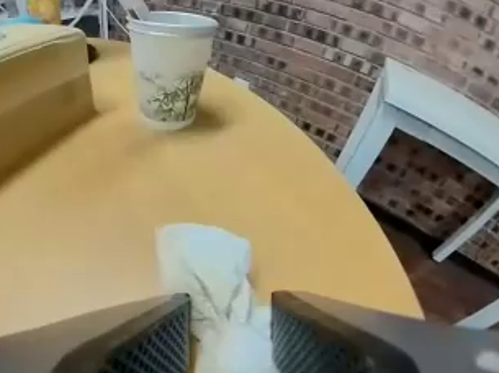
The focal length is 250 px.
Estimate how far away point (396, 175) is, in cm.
106.3
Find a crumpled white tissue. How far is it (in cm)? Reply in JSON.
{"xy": [213, 300], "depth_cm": 10.9}
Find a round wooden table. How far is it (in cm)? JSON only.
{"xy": [18, 251], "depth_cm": 12.1}
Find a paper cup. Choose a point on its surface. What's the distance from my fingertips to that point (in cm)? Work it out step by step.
Where the fingertips would meet: at (240, 285), depth: about 11.0 cm
Paper cup: at (172, 69), depth: about 19.0 cm
Ahead = object depth - fingertip depth = 19.0 - 11.0 = 8.0 cm
Right of the fingertips: about -4.9 cm
Down from the fingertips: about -13.6 cm
Straight-line distance = sqrt(ahead^2 + right^2 + down^2) = sqrt(8.0^2 + (-4.9)^2 + (-13.6)^2) = 16.5 cm
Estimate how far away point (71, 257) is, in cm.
12.6
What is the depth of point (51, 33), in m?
0.16
